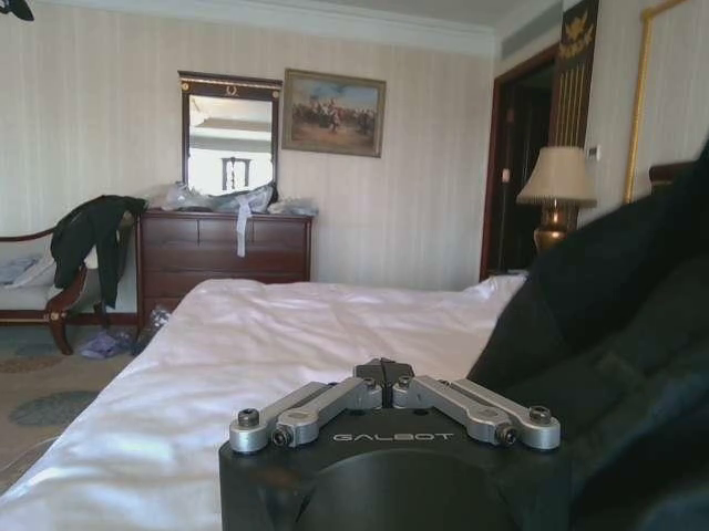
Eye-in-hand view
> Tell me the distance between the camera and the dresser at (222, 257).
2.96 metres
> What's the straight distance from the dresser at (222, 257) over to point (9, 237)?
1.57 metres
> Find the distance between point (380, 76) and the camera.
3.50 metres
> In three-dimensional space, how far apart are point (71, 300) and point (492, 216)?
3.13 metres
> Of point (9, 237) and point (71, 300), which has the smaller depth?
point (71, 300)
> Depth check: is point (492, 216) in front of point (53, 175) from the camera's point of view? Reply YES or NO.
NO
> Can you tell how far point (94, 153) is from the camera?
3.14 metres
